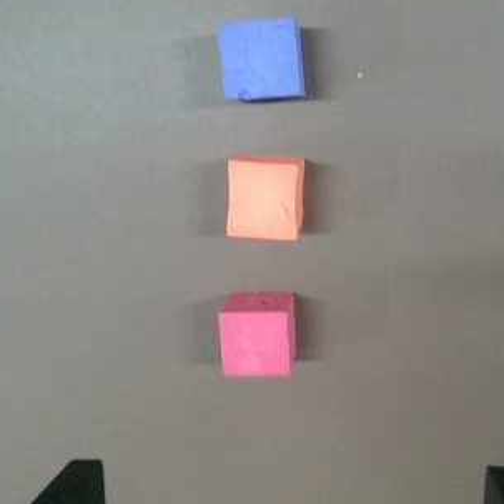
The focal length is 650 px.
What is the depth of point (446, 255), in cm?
59.5
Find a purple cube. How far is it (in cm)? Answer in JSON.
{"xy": [261, 67], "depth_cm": 50.3}
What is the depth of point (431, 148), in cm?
57.3
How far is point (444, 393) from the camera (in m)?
0.62
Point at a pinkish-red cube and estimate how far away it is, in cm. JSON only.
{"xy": [255, 318], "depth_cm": 55.2}
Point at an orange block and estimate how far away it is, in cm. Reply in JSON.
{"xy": [266, 185], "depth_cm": 54.8}
